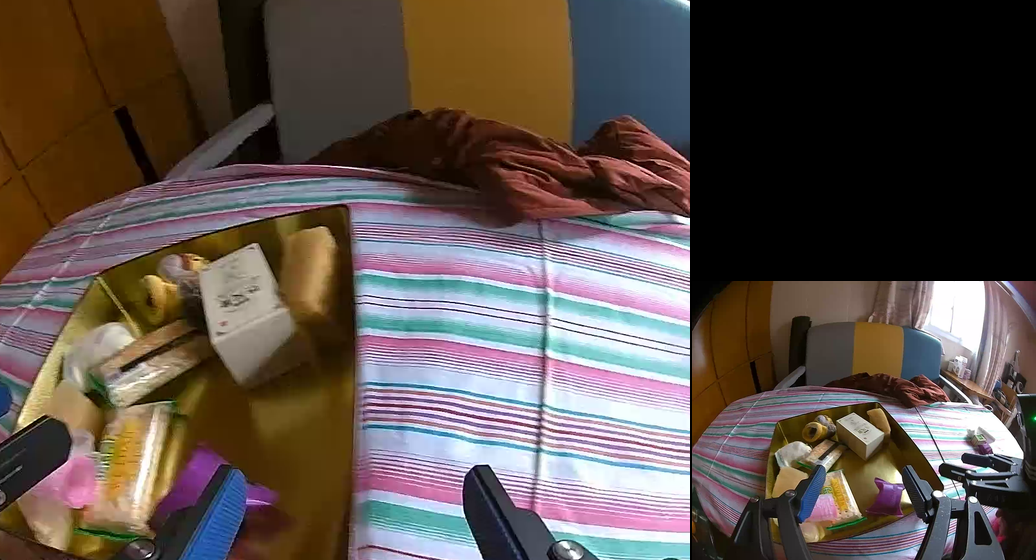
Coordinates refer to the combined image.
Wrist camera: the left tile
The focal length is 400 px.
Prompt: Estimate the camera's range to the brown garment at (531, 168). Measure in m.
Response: 0.353 m.

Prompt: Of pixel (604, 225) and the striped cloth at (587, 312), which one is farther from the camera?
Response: Pixel (604, 225).

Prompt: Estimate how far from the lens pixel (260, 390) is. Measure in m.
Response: 0.262 m.

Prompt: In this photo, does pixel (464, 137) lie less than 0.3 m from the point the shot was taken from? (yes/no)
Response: No.

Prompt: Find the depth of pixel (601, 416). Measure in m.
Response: 0.196 m.

